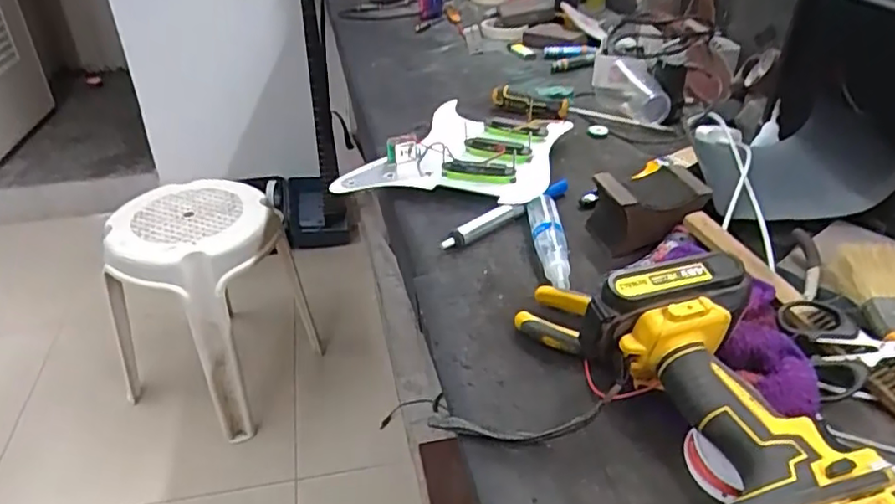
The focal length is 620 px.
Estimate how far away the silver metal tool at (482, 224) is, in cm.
61.6
